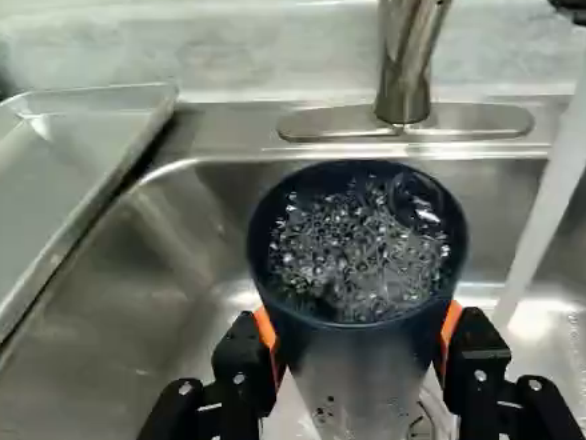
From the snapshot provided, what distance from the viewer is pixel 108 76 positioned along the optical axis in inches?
17.73

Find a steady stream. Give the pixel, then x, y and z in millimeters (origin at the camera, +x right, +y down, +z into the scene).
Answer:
(561, 171), at (94, -18, 98)

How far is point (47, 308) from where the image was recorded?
0.264 m

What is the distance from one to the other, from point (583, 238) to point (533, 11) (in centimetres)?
24.1

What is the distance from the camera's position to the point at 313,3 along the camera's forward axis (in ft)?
1.130

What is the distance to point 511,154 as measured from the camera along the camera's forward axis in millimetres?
273

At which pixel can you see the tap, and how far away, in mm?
(409, 26), 226 mm

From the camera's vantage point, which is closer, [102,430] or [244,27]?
[102,430]

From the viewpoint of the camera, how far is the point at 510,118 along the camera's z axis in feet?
0.965

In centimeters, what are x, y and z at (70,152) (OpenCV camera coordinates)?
(-23.8, -7.2, 40.6)

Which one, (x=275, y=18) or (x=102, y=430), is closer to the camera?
(x=102, y=430)

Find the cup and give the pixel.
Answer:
(365, 364)

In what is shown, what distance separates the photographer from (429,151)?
292 millimetres

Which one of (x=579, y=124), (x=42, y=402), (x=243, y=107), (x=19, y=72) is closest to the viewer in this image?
(x=579, y=124)

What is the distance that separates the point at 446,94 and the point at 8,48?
52.4 cm

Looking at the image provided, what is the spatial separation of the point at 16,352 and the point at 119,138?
0.779ft

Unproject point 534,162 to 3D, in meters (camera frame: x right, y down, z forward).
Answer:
(0.228, -0.056, 0.268)

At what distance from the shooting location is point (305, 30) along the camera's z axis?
360 mm

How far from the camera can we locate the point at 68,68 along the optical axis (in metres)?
0.455

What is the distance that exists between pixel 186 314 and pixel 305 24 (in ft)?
1.132
